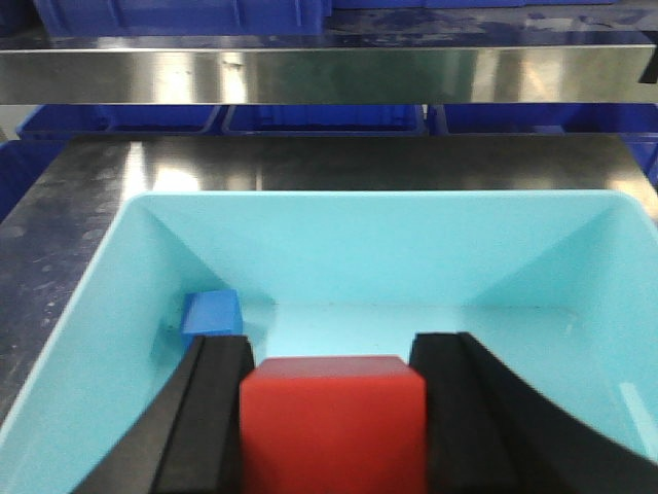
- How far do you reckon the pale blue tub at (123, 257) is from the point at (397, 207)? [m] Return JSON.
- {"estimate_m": 0.173}
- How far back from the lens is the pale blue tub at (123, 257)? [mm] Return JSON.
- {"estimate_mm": 312}
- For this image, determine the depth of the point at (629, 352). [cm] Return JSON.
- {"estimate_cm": 30.4}
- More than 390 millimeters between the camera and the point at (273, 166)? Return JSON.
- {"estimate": true}
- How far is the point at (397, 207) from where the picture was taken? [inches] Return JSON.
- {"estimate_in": 12.8}
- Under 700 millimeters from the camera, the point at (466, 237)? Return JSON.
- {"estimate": true}
